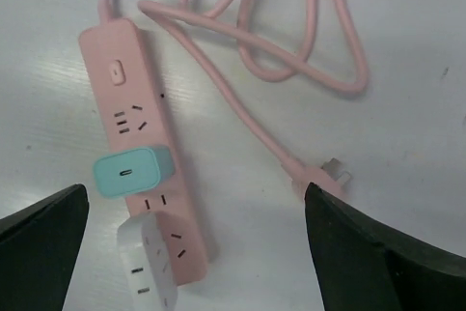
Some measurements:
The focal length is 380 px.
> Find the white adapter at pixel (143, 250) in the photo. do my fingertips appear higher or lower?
higher
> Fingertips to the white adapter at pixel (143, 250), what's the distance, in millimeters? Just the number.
91
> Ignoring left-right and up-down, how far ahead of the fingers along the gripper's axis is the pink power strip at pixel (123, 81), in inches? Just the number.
5.2
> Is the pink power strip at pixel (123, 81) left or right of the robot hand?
left
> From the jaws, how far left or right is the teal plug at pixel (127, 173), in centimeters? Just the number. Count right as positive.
-4.5
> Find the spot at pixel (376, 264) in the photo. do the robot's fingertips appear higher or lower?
higher
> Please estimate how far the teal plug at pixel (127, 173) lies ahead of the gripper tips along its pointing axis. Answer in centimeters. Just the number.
5.8
